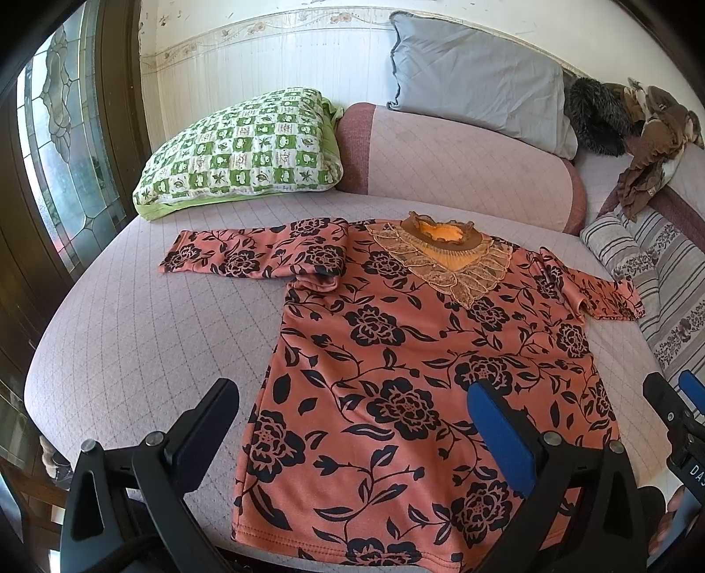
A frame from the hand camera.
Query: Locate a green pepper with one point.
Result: not in view
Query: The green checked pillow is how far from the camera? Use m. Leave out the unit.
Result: 0.443
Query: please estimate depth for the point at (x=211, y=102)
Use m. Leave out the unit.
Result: 0.703
